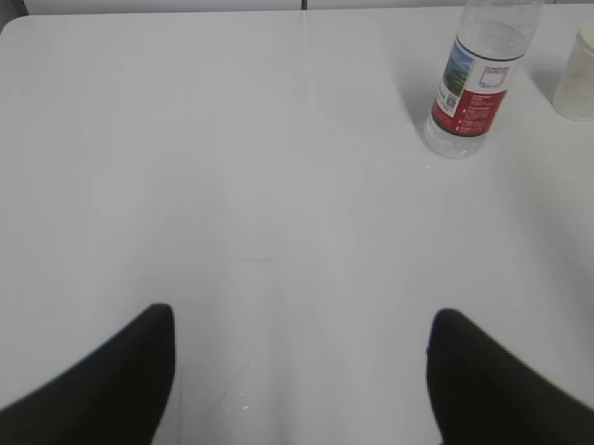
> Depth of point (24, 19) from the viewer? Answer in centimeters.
About 61.4 centimeters
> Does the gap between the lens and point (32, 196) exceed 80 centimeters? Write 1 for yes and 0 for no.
0
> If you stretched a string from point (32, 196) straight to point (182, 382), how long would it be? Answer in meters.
About 0.231 meters
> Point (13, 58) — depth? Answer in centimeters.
About 55.9 centimeters
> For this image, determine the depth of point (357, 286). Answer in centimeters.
About 38.7 centimeters
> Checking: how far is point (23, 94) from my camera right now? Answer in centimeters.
About 52.0 centimeters
